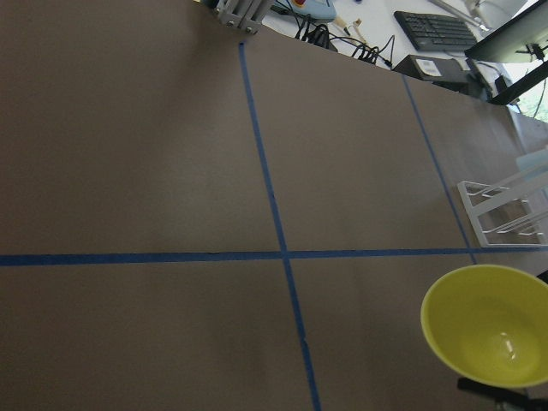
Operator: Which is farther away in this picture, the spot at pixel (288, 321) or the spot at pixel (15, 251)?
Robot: I think the spot at pixel (288, 321).
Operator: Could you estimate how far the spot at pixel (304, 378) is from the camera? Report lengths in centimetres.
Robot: It's roughly 44.2 cm from the lens.
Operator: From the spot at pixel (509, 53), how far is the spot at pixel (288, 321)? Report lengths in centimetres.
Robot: 103.2 cm
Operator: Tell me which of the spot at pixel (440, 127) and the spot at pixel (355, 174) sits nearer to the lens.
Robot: It looks like the spot at pixel (355, 174) is nearer.
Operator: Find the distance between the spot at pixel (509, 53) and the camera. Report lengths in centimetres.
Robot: The depth is 107.4 cm.
